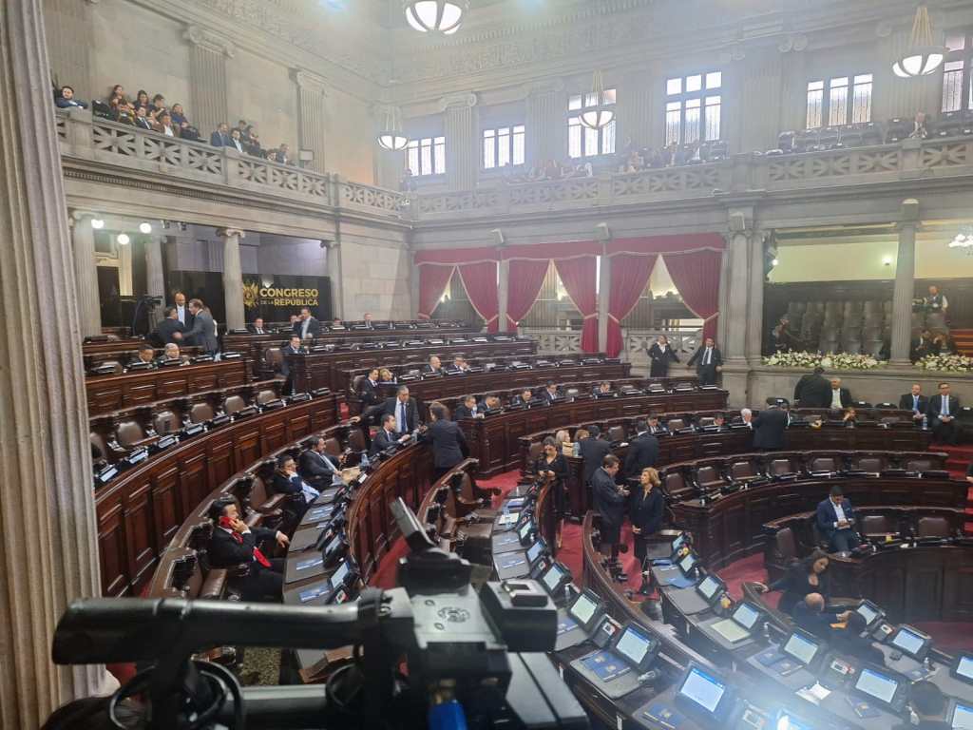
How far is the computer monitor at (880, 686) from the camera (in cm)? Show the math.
Edge pixels: (856, 678), (898, 694)
Actual span ≈ 32.2 cm
Span in pixels = √((898 - 856)² + (694 - 678)²) = 45 px
Focal length ≈ 610 px
Distance = focal length × actual span / span in pixels = 610 × 32.2 / 45 = 436.5 cm
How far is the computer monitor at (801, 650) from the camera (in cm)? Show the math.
Edge pixels: (787, 638), (816, 657)
Actual span ≈ 26.4 cm
Span in pixels = √((816 - 787)² + (657 - 638)²) = 35 px
Distance = focal length × actual span / span in pixels = 610 × 26.4 / 35 = 460.1 cm
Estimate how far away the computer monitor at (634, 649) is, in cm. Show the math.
Edge pixels: (617, 637), (649, 663)
Actual span ≈ 27.2 cm
Span in pixels = √((649 - 617)² + (663 - 637)²) = 41 px
Distance = focal length × actual span / span in pixels = 610 × 27.2 / 41 = 404.7 cm
